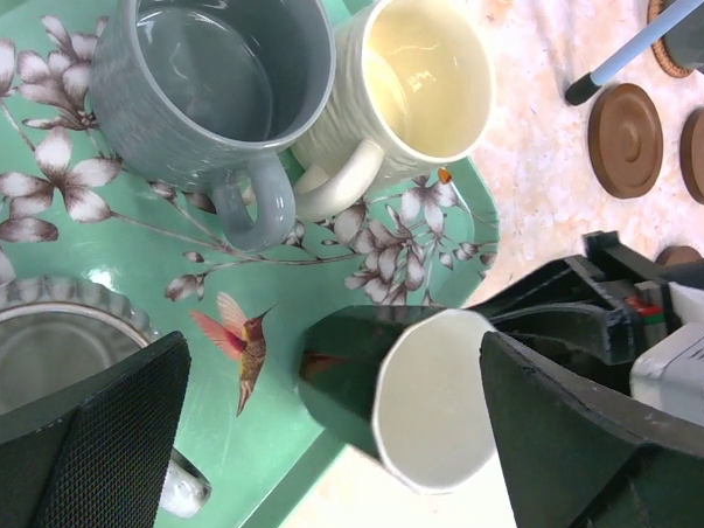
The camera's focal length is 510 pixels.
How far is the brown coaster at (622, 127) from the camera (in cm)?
48.3
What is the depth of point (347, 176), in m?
0.247
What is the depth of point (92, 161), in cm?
25.6
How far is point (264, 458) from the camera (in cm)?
30.7
